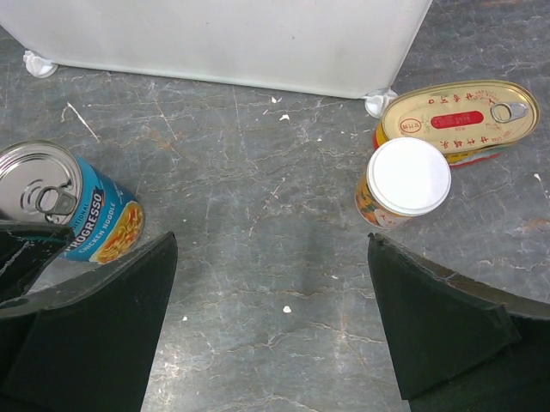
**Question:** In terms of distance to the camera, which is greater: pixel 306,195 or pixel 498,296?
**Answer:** Pixel 306,195.

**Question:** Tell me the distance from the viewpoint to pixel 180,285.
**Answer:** Approximately 12.9 inches.

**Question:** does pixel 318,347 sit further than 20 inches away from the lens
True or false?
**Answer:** False.

